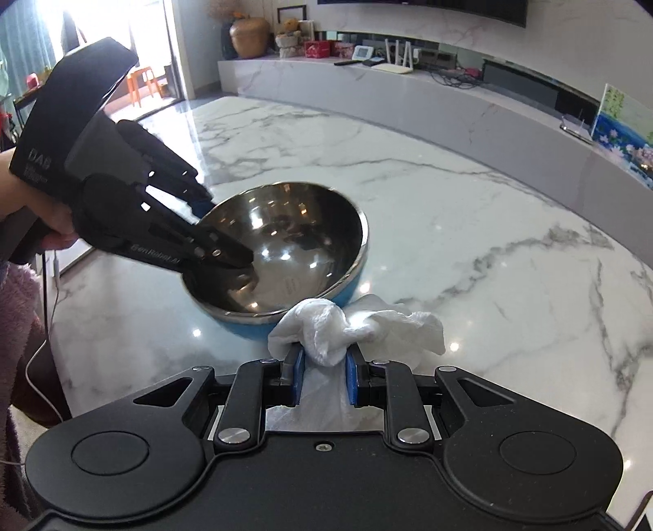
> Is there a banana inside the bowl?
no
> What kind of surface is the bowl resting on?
a white marble-patterned tabletop
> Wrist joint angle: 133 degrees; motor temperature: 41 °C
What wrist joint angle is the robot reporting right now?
133 degrees
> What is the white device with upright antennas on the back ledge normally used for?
providing wireless internet
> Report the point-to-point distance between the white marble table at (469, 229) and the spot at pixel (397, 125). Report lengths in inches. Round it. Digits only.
52
